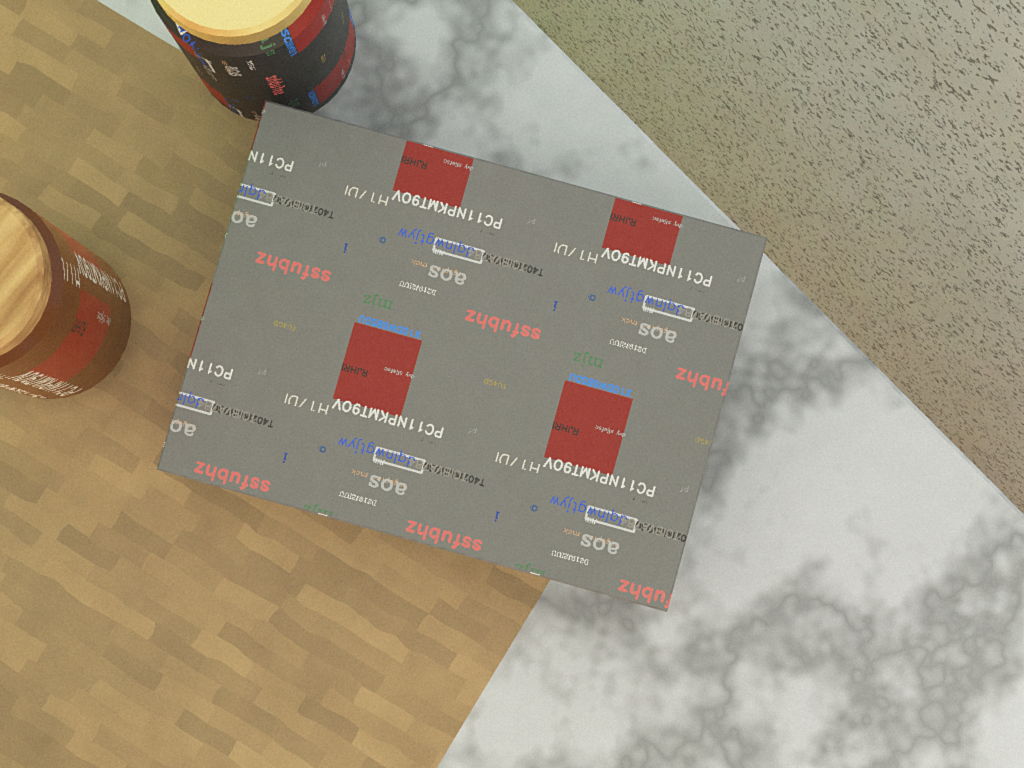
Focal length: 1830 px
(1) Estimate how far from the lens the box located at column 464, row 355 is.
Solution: 74.1 centimetres or so.
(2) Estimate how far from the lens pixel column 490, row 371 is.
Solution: 74.1 centimetres or so.
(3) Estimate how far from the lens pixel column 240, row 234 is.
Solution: 74.5 centimetres or so.
